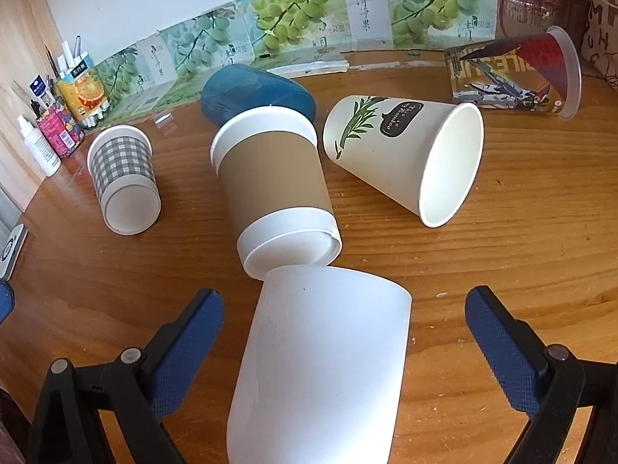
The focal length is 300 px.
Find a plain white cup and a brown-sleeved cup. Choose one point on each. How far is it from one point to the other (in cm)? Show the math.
Plain white cup: at (318, 388), depth ≈ 8.0 cm
Brown-sleeved cup: at (263, 153), depth ≈ 15.1 cm
Gap across the image ≈ 9.0 cm
Depth gap = 15.1 − 8.0 = 7.1 cm
Distance = √(gap across the image² + depth gap²) = √(9.0² + 7.1²) = 11.5 cm
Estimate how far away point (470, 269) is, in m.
0.16
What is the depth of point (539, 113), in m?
0.24
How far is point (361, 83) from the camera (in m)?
0.31
